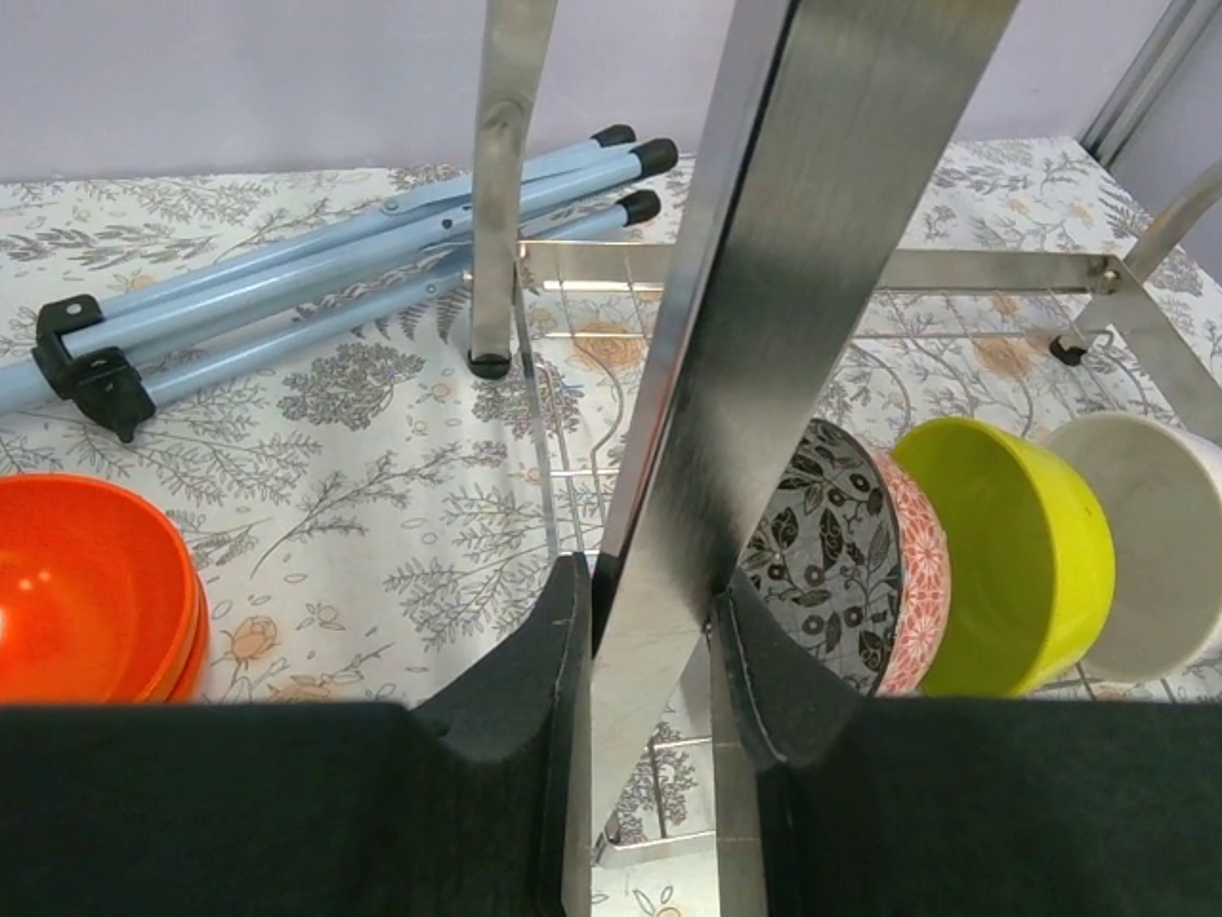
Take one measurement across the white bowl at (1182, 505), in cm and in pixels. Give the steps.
True size ~ 9.1 cm
Edge pixels: (1148, 418), (1189, 661)
Size in the image = sqrt((1189 - 1148)**2 + (661 - 418)**2) = 246 px
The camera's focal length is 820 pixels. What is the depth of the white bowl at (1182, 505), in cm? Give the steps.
Depth = focal length * true size / size in the image = 820 * 9.1 / 246 = 30.3 cm
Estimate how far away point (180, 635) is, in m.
0.256
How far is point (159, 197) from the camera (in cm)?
47.8
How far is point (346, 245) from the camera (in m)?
0.420
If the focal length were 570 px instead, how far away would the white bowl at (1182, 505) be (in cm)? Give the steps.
Depth = focal length * true size / size in the image = 570 * 9.1 / 246 = 21.1 cm
